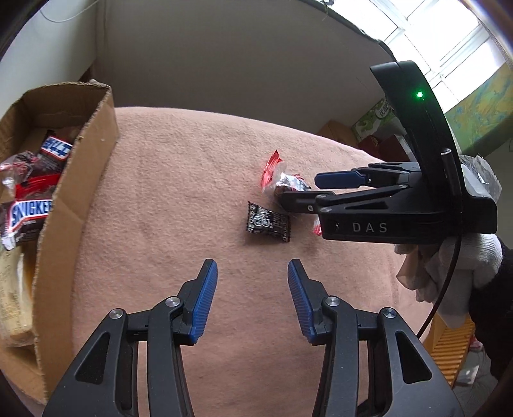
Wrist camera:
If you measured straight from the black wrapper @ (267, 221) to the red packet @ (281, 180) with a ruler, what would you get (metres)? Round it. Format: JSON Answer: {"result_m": 0.04}
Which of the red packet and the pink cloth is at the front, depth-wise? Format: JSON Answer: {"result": "pink cloth"}
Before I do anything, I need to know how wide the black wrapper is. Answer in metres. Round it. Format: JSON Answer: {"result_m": 0.02}
